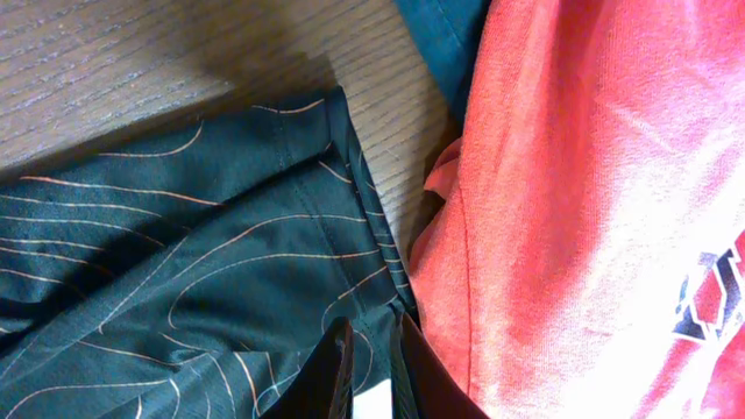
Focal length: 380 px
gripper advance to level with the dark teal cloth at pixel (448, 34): 75 millimeters
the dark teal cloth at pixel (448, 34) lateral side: right
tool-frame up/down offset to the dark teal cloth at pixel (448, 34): up by 72 millimeters
